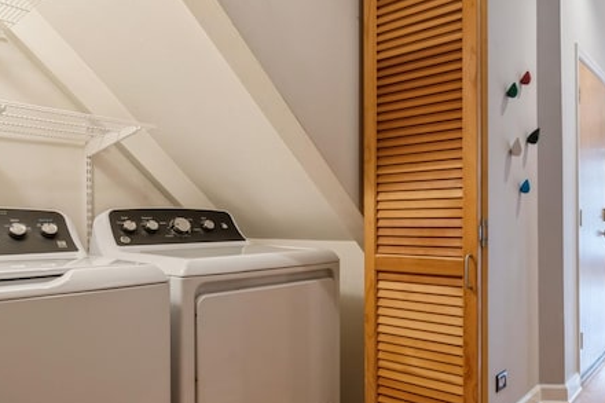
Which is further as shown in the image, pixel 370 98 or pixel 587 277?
pixel 587 277

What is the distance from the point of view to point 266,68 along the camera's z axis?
56.3 inches

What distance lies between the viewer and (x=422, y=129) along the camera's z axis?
1.56 meters

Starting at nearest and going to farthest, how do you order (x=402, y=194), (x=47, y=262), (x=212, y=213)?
(x=47, y=262) < (x=402, y=194) < (x=212, y=213)

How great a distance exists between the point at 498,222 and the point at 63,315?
1.88 meters

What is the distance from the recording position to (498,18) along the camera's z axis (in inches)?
90.4

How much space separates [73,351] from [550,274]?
2485 mm

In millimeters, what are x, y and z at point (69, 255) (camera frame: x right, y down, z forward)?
(-725, 169, 1523)

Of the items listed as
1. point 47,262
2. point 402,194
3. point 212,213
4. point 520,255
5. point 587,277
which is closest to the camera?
point 47,262

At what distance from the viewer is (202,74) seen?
62.4 inches

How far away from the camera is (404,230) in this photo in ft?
5.23

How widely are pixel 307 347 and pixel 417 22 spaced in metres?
1.13

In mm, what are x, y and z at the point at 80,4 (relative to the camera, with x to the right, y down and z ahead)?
(-739, -653, 1666)

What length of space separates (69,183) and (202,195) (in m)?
0.58

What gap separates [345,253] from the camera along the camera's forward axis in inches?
83.8

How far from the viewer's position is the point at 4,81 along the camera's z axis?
5.83 feet

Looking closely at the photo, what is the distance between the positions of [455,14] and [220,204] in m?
1.33

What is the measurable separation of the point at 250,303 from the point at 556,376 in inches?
83.5

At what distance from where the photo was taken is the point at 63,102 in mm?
1931

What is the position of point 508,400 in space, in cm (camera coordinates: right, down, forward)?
(101, 98, 232)

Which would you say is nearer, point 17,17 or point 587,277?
point 17,17

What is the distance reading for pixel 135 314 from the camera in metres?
1.20

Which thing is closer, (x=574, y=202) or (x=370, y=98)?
(x=370, y=98)
